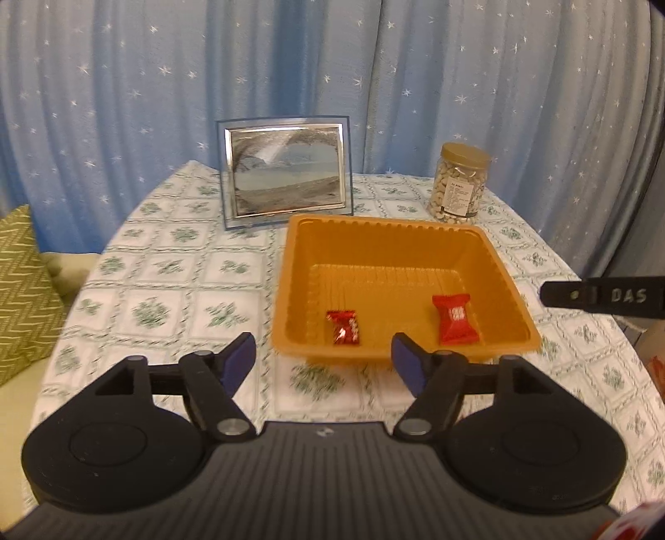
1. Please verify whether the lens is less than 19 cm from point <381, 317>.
No
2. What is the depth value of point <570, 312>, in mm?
369 mm from the camera.
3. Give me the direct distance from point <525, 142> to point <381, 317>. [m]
Straight line: 0.832 m.
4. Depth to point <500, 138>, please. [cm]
Around 77.3 cm.
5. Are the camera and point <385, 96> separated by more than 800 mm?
No
